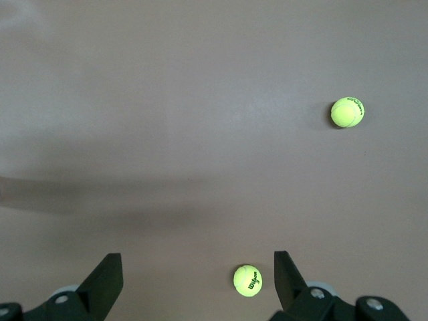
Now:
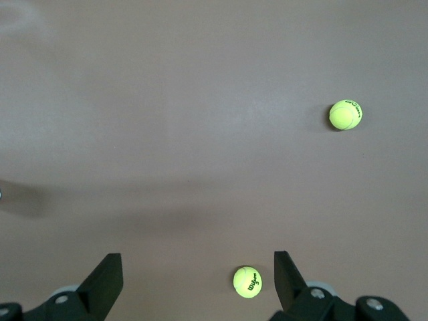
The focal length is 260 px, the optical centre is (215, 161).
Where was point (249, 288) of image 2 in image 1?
[250, 287]
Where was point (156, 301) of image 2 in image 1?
[156, 300]
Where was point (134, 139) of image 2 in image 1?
[133, 137]
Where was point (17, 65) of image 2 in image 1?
[14, 62]
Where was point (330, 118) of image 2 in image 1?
[332, 115]
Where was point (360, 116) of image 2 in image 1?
[362, 113]
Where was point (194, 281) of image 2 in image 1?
[194, 279]
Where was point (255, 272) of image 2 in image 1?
[255, 271]
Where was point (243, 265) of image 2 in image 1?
[244, 263]
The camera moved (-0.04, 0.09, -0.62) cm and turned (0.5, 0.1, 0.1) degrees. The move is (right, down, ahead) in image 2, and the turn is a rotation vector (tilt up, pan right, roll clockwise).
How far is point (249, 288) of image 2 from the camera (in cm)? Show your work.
Same point in image 1: (250, 287)
Lens distortion: small
With the camera's turn undone = (250, 287) rotated by (-0.5, -0.1, -0.1) degrees = (250, 290)
Disparity in y = 290 − 288 = 2 px, too small to triangulate
Estimated depth ≈ 59.4 cm
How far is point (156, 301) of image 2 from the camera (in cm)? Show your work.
Same point in image 1: (156, 300)
Lens distortion: small
With the camera's turn undone = (156, 300) rotated by (-0.5, -0.1, -0.1) degrees = (155, 303)
Disparity in y = 303 − 301 = 2 px, too small to triangulate
Estimated depth ≈ 66.6 cm
